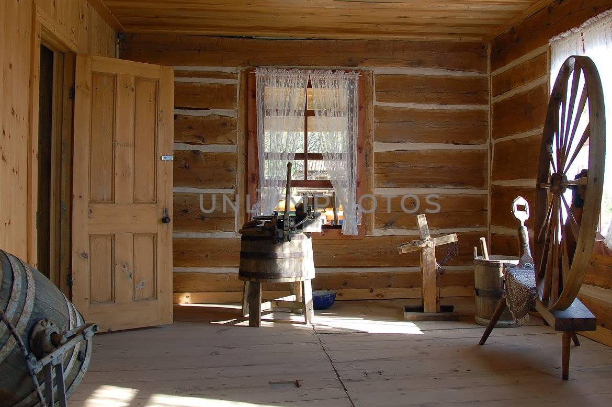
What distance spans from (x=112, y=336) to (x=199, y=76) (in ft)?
9.78

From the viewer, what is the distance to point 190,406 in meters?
3.12

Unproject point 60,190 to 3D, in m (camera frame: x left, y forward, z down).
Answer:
(2.08, 4.77, -0.11)

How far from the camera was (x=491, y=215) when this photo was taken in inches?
252

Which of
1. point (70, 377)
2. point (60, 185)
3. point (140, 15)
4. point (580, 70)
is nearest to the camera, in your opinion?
point (70, 377)

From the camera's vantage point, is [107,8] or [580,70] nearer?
[580,70]

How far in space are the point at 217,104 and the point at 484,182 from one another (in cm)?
320

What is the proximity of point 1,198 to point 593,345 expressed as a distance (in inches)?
171

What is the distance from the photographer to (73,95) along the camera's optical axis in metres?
4.74

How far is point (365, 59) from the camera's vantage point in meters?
6.39

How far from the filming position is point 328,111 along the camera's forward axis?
621cm

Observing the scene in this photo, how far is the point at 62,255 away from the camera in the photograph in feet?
15.6

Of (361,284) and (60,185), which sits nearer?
(60,185)

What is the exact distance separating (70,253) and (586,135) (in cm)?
398

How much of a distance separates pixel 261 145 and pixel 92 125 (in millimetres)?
1903

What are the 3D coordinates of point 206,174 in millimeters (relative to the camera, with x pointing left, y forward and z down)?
(1090, 6168, -320)

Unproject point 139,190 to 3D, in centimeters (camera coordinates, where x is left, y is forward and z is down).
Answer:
(147, 495, -12)

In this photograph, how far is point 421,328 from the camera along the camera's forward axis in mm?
4914

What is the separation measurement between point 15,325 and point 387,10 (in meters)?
4.69

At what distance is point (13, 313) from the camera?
179 cm

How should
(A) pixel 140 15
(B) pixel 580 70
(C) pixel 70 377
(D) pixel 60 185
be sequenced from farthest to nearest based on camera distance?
(A) pixel 140 15
(D) pixel 60 185
(B) pixel 580 70
(C) pixel 70 377

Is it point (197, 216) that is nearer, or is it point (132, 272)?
point (132, 272)

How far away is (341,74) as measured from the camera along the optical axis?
6.26 m
